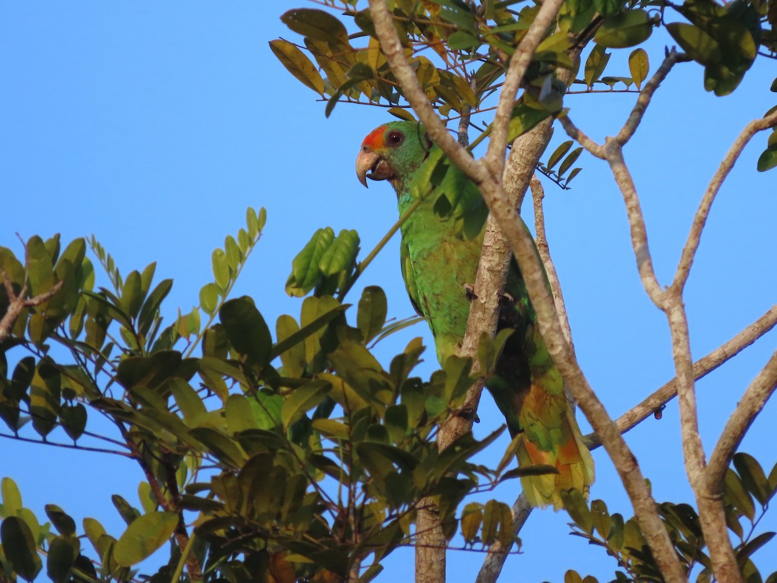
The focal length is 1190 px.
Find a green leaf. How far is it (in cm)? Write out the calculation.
Position in the image: (45, 398)
Opposite edges: (43, 436), (46, 361)
Apparent size = √((46 − 43)² + (436 − 361)²) = 75 px
Physical size ≈ 6.5 cm
Distance = focal length × physical size ÷ apparent size = 1190 × 6.5 ÷ 75 = 103.1 cm
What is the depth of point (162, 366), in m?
0.98
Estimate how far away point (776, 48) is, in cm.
118.6
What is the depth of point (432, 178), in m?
1.01
